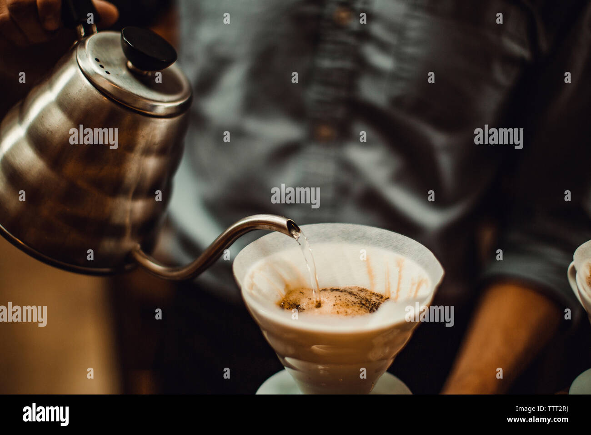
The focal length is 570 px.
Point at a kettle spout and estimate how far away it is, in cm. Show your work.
Position in the image: (217, 246)
Endpoints: (148, 271), (290, 219)
Size in the image = sqrt((290 - 148)^2 + (271 - 219)^2) = 151 px
Actual size ≈ 9.1 cm
Distance = focal length * actual size / size in the image = 570 * 9.1 / 151 = 34.4 cm
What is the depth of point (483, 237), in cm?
53.7
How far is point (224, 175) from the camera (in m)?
0.545
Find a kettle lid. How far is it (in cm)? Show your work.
Position in the image: (135, 71)
Endpoints: (82, 40), (189, 102)
Size in the image = sqrt((189 - 82)^2 + (102 - 40)^2) = 124 px
Actual size ≈ 7.7 cm
Distance = focal length * actual size / size in the image = 570 * 7.7 / 124 = 35.4 cm
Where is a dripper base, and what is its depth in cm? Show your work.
Position in the image: (292, 387)
Endpoints: (261, 385), (409, 389)
Size in the image = sqrt((409 - 261)^2 + (389 - 385)^2) = 148 px
Actual size ≈ 9.6 cm
Distance = focal length * actual size / size in the image = 570 * 9.6 / 148 = 37.0 cm
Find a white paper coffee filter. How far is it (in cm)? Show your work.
Position in the image: (342, 266)
Endpoints: (235, 261), (443, 271)
Size in the image = sqrt((443 - 235)^2 + (271 - 261)^2) = 208 px
Actual size ≈ 12.6 cm
Distance = focal length * actual size / size in the image = 570 * 12.6 / 208 = 34.5 cm
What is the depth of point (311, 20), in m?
0.498
